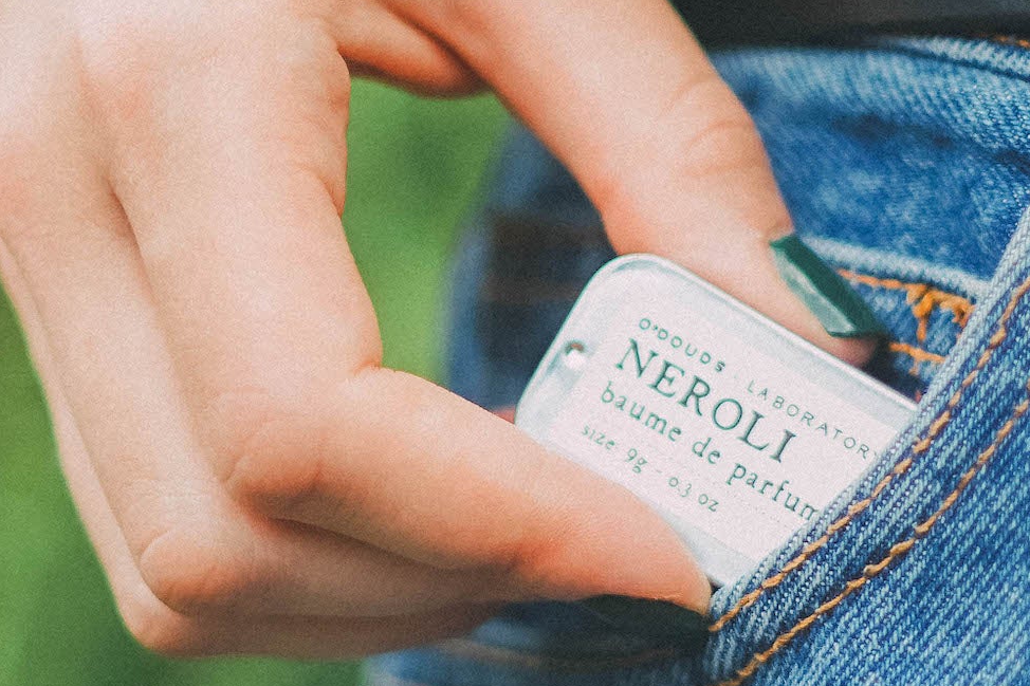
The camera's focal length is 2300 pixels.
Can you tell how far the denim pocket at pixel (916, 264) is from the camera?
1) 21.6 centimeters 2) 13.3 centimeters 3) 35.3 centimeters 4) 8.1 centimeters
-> 3
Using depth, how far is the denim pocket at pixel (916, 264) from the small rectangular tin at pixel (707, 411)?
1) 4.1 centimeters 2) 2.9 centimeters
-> 1
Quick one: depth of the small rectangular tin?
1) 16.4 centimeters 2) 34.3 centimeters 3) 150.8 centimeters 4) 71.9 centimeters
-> 2
